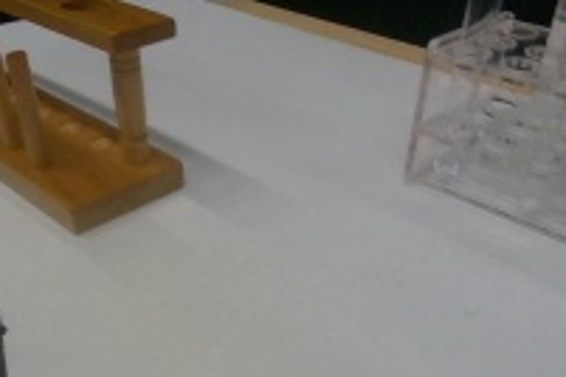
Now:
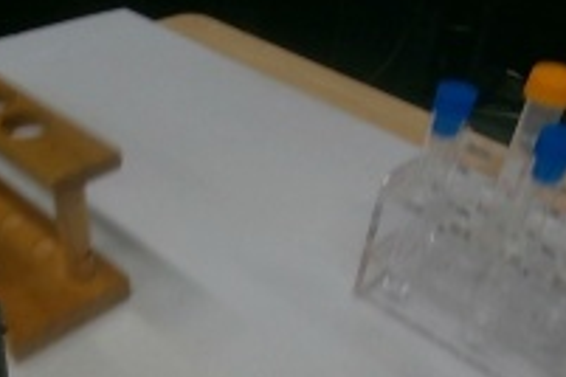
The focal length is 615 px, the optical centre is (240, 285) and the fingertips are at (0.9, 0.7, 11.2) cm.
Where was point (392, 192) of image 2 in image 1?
[437, 61]
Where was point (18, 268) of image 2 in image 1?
[77, 155]
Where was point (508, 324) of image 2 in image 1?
out of view
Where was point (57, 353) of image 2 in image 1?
[115, 226]
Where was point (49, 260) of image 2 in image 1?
[106, 151]
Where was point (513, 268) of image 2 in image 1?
out of view
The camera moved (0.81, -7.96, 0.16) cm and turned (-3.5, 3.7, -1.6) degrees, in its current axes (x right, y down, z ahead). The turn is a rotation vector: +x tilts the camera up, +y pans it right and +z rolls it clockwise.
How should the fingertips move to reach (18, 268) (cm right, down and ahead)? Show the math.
Match in image 1: (77, 155)
Lens distortion: small
Corrected for the turn = (77, 155) rotated by (3.5, -3.7, 1.6) degrees = (35, 107)
Disparity in y = 107 − 268 = -161 px
Pixels from centre = 107 − 285 = -178 px
Depth = (focal length × move down − pixels from centre × move ahead) / disparity = (615 × (-7.96) − (-178) × 0.16) / (-161) = (-4895.4 − (-28.48)) / (-161) = -4866.92 / (-161) = 30.2 cm
Right of the camera = (x − centre x) × depth / focal length = (18 − 240) × 30.2 / 615 = -10.9 cm
Down from the camera = (y − centre y) × depth / focal length = (268 − 285) × 30.2 / 615 = -0.8 cm
Offset = (right, down, depth) − fingertips = (-10.9, -0.8, 30.2) − (0.9, 0.7, 11.2) = (-11.8, -1.5, 19.0) cm
Would closing now pinch that exact spot? no
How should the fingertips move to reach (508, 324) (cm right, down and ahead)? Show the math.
Match in image 1: out of view, so can't triangulate
Estimated depth ≈ 29.4 cm
Right of the camera = (x − centre x) × depth / focal length = (508 − 240) × 29.4 / 615 = 12.8 cm
Down from the camera = (y − centre y) × depth / focal length = (324 − 285) × 29.4 / 615 = 1.9 cm
Offset = (right, down, depth) − fingertips = (12.8, 1.9, 29.4) − (0.9, 0.7, 11.2) = (11.9, 1.2, 18.2) cm
Would closing now pinch that exact spot? no
